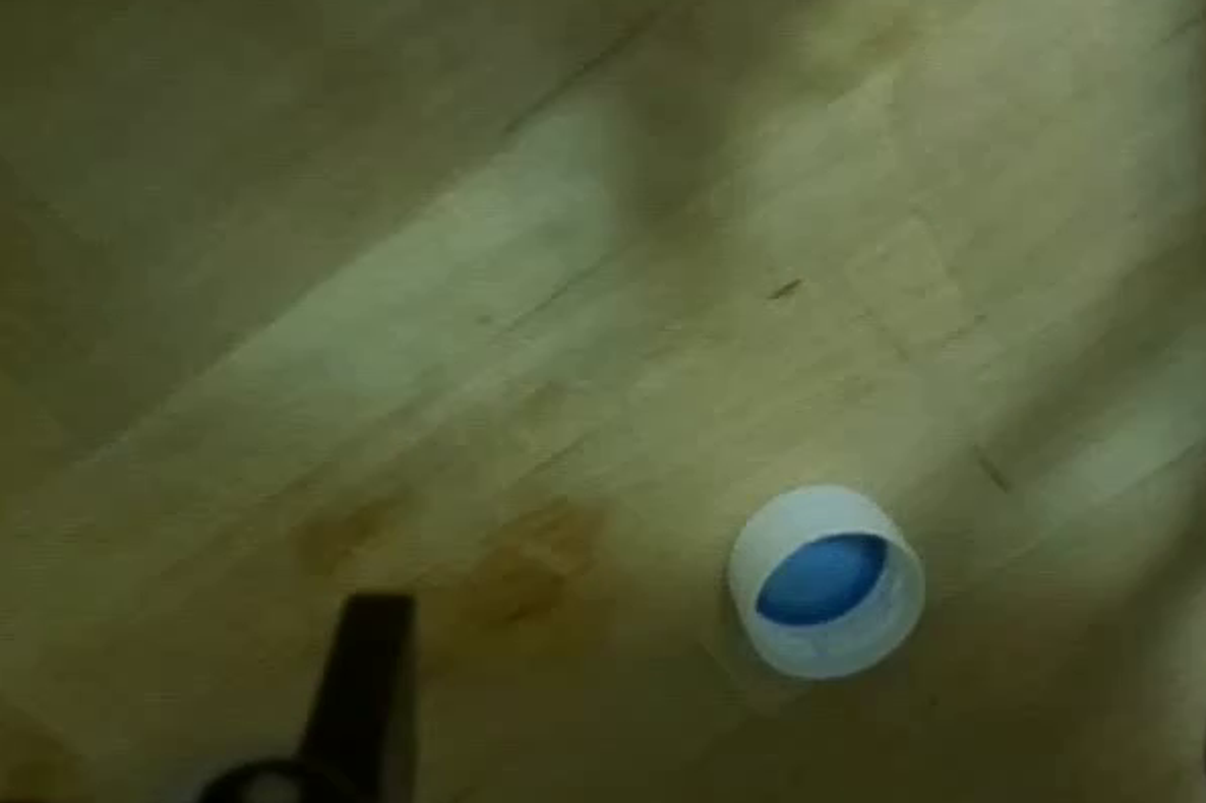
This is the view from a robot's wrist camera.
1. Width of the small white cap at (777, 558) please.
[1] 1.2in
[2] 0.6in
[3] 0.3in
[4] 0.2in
[1] 1.2in
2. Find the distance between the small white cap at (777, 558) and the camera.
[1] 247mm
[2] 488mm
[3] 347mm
[1] 247mm
